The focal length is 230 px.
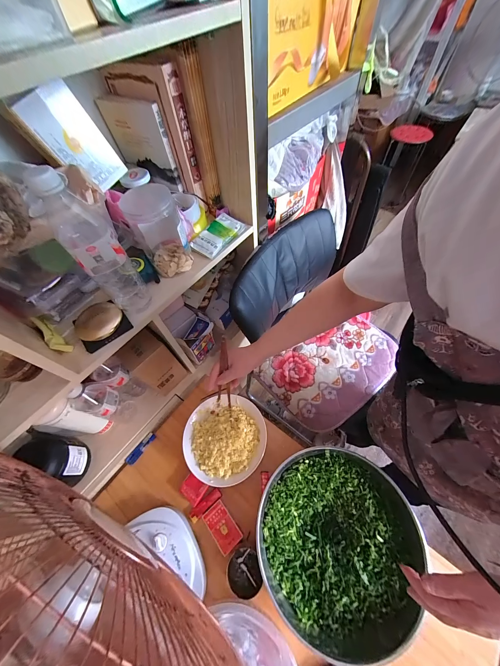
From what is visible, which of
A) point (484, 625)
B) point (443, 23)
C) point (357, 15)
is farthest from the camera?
point (443, 23)

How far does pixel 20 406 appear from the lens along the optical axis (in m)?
0.36

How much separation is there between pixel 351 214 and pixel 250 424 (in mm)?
905

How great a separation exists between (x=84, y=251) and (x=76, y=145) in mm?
249

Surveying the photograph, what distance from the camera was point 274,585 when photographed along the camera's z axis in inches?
17.39

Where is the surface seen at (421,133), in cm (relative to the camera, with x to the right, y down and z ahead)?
(123.9, -144.3, 165.5)

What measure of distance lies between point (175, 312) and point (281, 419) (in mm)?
803

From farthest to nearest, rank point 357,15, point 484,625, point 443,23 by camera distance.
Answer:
point 443,23, point 357,15, point 484,625

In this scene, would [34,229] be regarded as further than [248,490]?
No

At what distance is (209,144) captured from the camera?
45.0 centimetres

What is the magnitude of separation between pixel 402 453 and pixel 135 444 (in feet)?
2.17

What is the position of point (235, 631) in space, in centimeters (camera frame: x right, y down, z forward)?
(-2.5, 49.9, 38.3)

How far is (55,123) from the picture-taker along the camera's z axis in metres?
0.36

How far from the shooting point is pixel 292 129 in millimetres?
488

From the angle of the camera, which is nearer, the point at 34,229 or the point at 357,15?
the point at 34,229

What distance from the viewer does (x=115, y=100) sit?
41.8 centimetres

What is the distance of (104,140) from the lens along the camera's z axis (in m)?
0.42

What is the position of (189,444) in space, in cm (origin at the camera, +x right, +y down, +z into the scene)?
(-14.7, 27.0, 55.7)

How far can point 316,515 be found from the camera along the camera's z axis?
50.9 cm

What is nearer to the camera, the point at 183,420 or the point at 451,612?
the point at 451,612

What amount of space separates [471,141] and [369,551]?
637 mm

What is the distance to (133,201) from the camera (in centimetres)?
37.1

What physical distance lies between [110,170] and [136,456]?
0.66 m
